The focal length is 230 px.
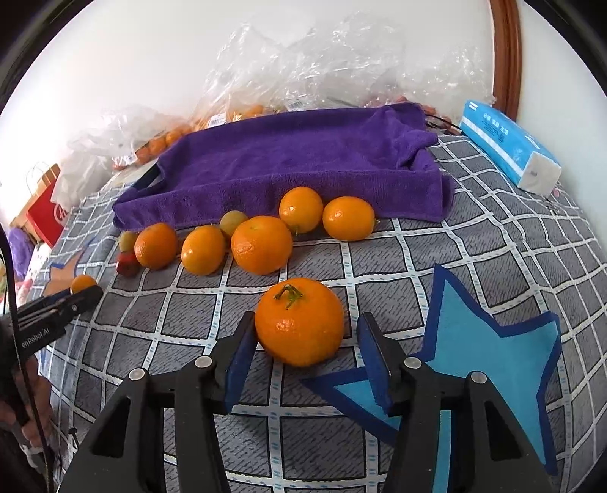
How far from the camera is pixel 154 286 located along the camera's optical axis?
155 mm

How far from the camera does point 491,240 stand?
134 millimetres

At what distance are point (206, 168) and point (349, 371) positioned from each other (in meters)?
0.29

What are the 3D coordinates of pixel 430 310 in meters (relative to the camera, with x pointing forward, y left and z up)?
(0.119, -0.070, -0.030)

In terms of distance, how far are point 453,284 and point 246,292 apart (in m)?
0.13

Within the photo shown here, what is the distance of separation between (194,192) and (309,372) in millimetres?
162

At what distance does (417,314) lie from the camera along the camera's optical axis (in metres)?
0.12

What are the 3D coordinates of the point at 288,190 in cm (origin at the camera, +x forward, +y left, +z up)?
(16.9, 1.5, 5.0)

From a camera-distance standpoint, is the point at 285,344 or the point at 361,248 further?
the point at 361,248

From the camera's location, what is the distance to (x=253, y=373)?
0.10 metres

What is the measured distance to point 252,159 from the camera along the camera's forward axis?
26.6 cm

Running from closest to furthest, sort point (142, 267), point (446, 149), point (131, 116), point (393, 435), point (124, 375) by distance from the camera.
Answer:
point (393, 435) < point (124, 375) < point (142, 267) < point (446, 149) < point (131, 116)

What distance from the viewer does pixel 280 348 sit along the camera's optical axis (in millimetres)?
96

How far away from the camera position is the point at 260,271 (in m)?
0.14

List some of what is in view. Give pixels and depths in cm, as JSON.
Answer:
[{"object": "desk", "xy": [474, 265], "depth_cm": 13.0}, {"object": "stemmed mandarin", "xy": [299, 321], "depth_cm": 9.5}, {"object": "bags", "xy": [303, 64], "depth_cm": 28.9}]

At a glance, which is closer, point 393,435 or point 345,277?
point 393,435

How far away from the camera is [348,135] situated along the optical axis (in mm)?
280

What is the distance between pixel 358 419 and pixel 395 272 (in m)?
0.09
